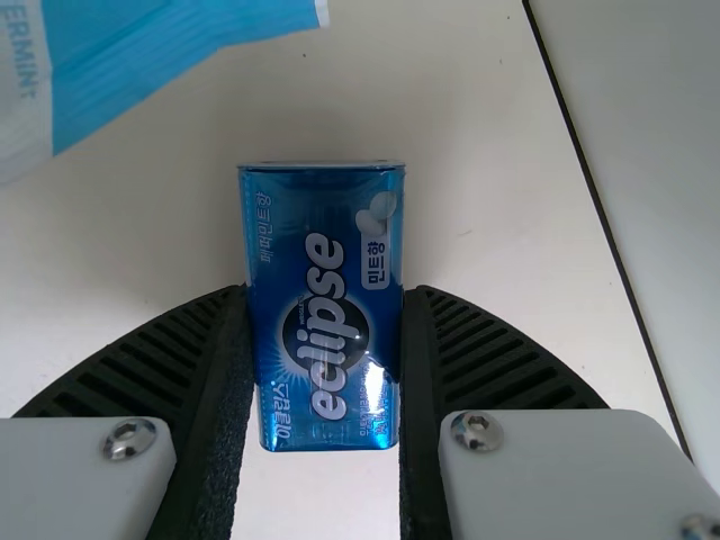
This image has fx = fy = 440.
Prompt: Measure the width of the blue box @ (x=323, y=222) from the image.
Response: Probably around 37 millimetres.

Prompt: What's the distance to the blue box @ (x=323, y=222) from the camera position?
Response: The blue box @ (x=323, y=222) sits about 99 millimetres away.

